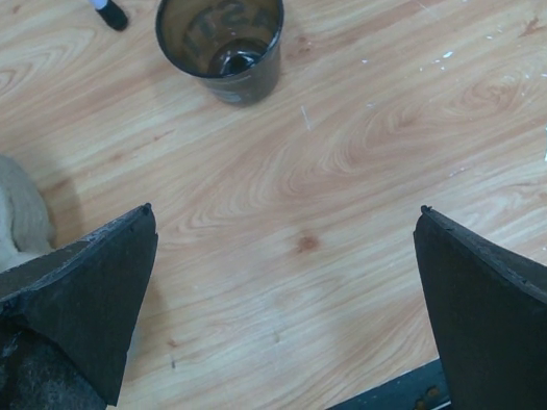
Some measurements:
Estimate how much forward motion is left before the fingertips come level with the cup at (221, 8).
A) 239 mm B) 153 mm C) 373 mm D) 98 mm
A

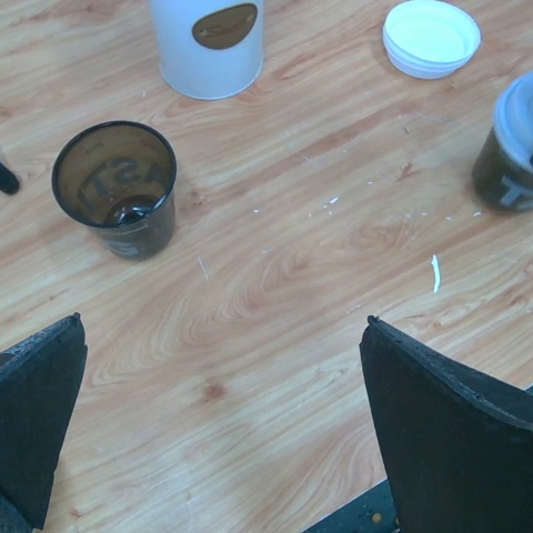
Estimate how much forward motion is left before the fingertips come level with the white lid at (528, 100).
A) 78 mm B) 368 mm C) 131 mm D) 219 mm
D

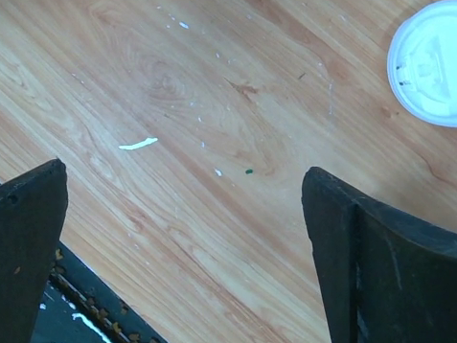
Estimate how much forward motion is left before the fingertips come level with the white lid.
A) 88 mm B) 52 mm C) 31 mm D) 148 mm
D

